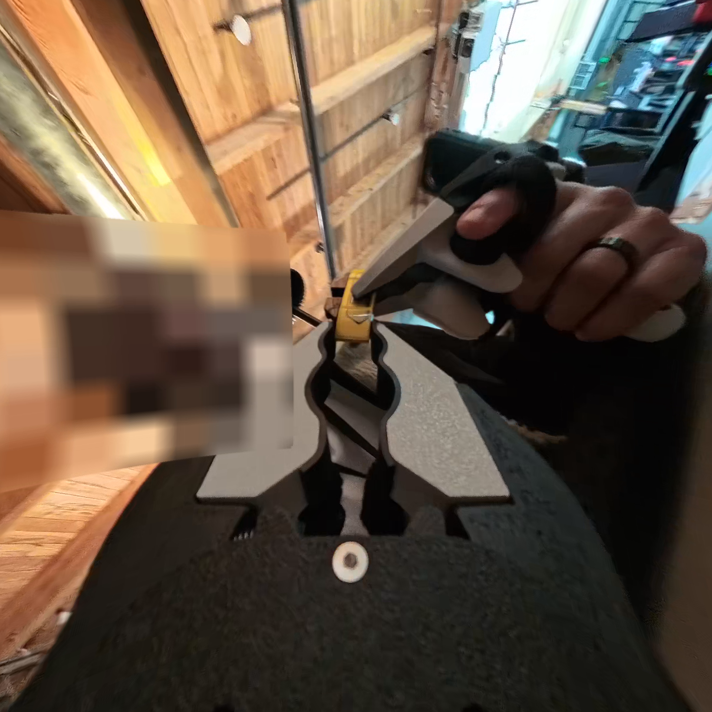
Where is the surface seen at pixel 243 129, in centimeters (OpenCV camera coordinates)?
(-99.7, -201.2, 265.5)

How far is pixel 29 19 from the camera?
3.934 ft

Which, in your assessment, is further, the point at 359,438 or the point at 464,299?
the point at 359,438

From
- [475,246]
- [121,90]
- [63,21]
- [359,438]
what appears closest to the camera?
[475,246]

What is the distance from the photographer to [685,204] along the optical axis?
14.63 inches

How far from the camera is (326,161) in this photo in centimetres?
364.7

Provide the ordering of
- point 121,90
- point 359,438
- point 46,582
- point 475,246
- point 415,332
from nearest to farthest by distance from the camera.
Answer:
point 475,246 < point 359,438 < point 415,332 < point 121,90 < point 46,582

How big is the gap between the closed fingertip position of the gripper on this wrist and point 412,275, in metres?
0.05

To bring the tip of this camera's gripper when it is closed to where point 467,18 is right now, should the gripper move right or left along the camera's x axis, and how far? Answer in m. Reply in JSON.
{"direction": "right", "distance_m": 1.288}

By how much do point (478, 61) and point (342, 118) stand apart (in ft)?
6.17

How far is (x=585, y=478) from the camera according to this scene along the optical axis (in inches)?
7.69

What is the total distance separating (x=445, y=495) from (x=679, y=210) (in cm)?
53.7

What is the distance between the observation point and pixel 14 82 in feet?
3.65

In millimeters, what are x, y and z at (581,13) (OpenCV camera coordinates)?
(3015, -4575, 3991)

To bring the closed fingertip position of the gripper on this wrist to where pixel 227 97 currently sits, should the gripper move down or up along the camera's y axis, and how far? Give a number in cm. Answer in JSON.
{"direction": "up", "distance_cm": 210.9}

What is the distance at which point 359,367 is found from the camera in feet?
1.11

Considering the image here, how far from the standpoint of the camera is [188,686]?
0.04 m

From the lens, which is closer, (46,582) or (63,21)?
(63,21)

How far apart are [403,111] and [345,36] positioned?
1.50 m

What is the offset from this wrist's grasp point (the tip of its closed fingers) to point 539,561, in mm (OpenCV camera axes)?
(33, 52, -99)

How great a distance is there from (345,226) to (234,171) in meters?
1.91

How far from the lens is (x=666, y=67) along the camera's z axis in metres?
3.76

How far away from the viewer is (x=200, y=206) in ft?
6.87

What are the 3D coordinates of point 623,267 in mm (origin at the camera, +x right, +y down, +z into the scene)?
(130, -43, 145)

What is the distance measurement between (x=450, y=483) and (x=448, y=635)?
1.08 inches

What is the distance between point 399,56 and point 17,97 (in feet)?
12.20

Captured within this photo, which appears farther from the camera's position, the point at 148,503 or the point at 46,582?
the point at 46,582
